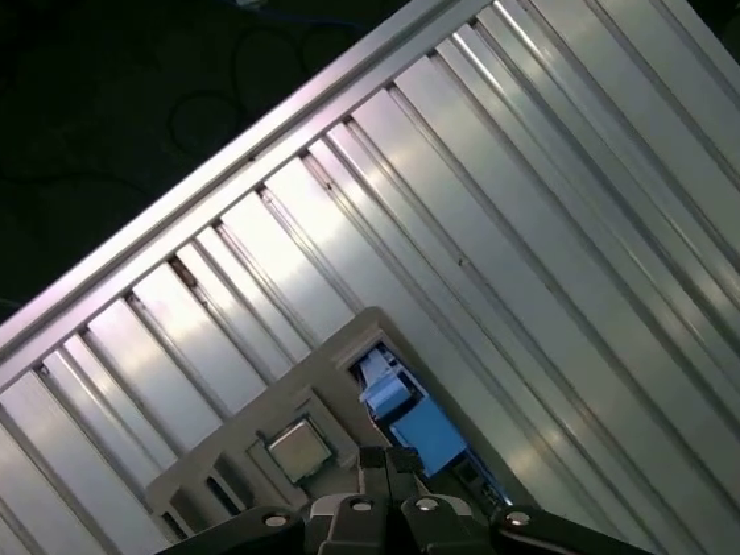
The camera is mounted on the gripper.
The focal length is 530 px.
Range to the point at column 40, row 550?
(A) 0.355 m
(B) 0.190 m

A

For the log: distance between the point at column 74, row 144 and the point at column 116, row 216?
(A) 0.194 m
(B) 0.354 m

A

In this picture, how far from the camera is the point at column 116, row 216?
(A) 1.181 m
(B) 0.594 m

A

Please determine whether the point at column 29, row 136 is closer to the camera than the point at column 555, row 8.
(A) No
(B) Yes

A

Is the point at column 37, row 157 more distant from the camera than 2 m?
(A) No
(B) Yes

A

